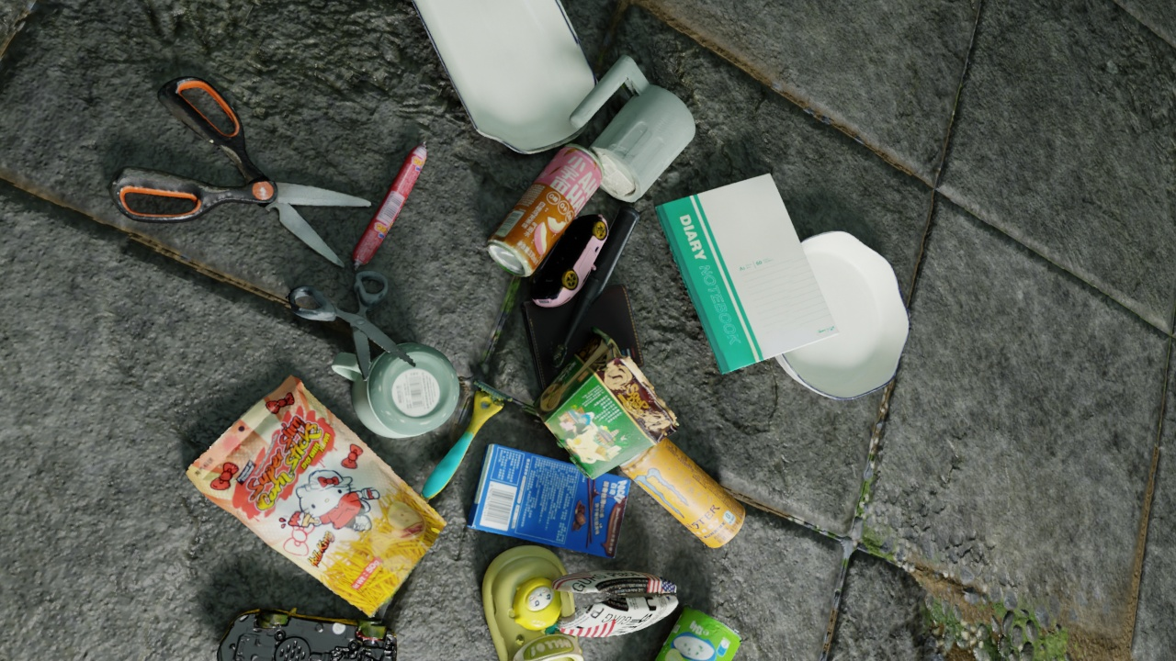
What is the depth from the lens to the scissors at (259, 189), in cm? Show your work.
Opposite edges: (157, 95), (369, 204)
Actual span parallel to the image plane ~ 22.3 cm
Span in the image = sqrt((369 - 157)**2 + (204 - 95)**2) = 238 px
Focal length ~ 840 px
Distance from the camera = focal length * actual span / span in the image = 840 * 22.3 / 238 = 78.7 cm
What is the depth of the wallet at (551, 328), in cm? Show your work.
Opposite edges: (529, 345), (634, 323)
Actual span parallel to the image plane ~ 11.6 cm
Span in the image = sqrt((634 - 529)**2 + (345 - 323)**2) = 107 px
Distance from the camera = focal length * actual span / span in the image = 840 * 11.6 / 107 = 91.1 cm
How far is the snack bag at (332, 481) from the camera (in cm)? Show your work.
Opposite edges: (234, 422), (401, 584)
Actual span parallel to the image plane ~ 21.1 cm
Span in the image = sqrt((401 - 234)**2 + (584 - 422)**2) = 233 px
Distance from the camera = focal length * actual span / span in the image = 840 * 21.1 / 233 = 76.1 cm
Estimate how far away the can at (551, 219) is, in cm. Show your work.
Opposite edges: (590, 152), (502, 267)
Actual span parallel to the image plane ~ 15.3 cm
Span in the image = sqrt((590 - 502)**2 + (267 - 152)**2) = 145 px
Distance from the camera = focal length * actual span / span in the image = 840 * 15.3 / 145 = 88.6 cm
